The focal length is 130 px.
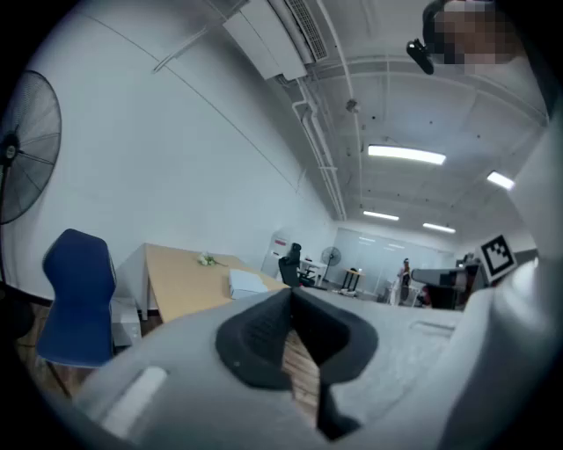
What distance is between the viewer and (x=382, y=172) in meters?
3.012

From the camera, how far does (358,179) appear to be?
12.637 ft

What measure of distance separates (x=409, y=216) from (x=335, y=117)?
4701 millimetres

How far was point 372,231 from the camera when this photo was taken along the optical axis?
4626 millimetres

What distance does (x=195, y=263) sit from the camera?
0.883 metres

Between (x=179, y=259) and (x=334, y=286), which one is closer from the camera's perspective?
(x=179, y=259)

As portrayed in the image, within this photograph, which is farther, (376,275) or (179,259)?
(376,275)

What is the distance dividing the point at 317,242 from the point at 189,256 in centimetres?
379.6

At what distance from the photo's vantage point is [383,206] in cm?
441.9

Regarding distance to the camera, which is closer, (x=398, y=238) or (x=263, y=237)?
(x=263, y=237)

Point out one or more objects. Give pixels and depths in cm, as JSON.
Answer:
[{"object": "folder", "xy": [247, 282], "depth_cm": 79.6}]

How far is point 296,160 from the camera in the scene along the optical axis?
2357 mm

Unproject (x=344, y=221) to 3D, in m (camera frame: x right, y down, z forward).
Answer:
(2.349, -0.080, 5.194)

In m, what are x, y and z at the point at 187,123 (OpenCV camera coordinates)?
(-0.848, -0.861, 0.811)

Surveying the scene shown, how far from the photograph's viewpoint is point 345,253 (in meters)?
4.858

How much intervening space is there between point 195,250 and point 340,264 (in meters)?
4.901

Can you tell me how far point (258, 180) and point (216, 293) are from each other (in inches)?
55.69

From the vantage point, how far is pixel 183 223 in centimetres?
100.4
